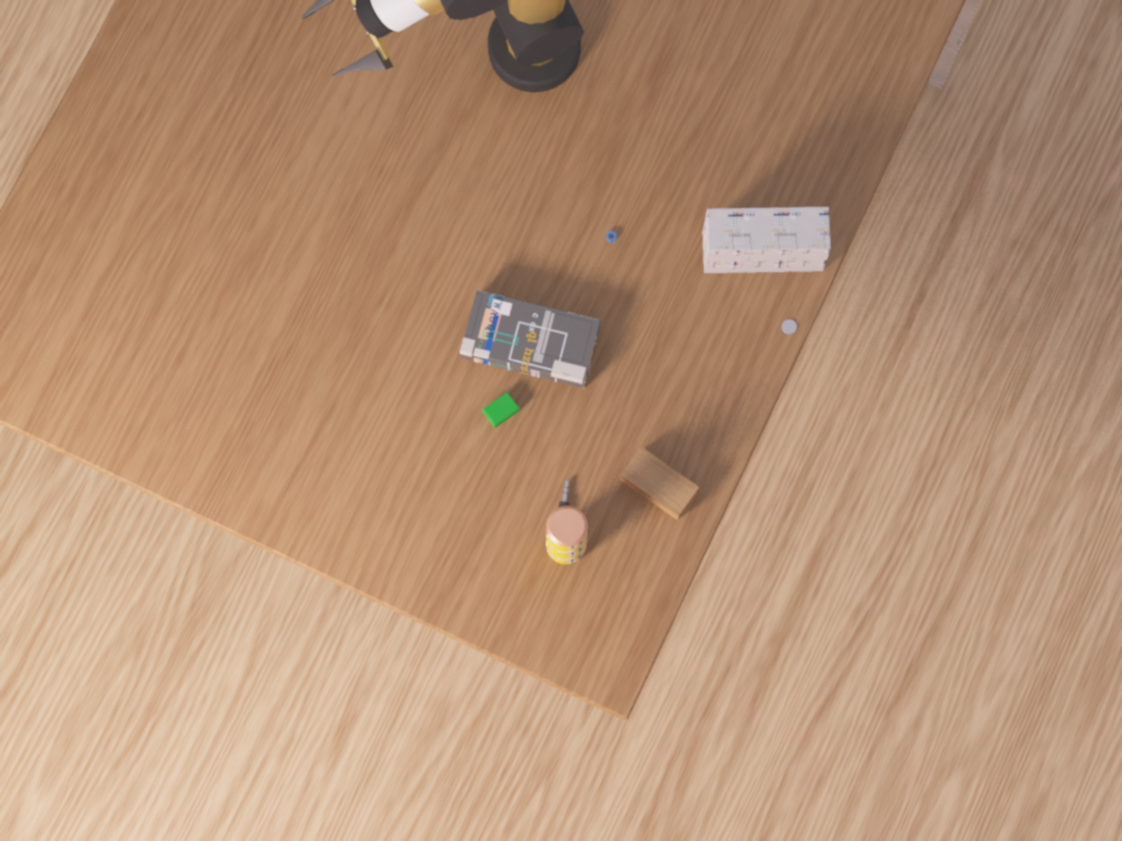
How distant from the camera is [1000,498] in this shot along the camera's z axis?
167.91 inches

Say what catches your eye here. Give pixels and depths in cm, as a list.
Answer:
- block (500, 409): 346.8 cm

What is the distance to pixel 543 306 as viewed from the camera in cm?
348.2

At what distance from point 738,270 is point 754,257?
6.2cm

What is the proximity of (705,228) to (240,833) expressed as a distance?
1323 millimetres

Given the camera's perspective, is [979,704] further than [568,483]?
Yes

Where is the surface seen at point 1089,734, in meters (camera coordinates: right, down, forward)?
(0.853, 0.508, 4.175)

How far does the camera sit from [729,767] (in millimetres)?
4159

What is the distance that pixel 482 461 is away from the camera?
347.1 centimetres

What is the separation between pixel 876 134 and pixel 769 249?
27.6cm

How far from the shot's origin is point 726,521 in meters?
4.253

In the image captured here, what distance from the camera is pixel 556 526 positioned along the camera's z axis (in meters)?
3.314

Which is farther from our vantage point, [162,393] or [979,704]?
[979,704]

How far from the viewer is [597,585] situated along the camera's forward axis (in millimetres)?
3432

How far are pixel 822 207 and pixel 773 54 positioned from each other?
282 millimetres

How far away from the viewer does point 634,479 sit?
3.435 m

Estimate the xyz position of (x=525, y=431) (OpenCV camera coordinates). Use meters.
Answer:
(-0.047, 0.014, 3.481)
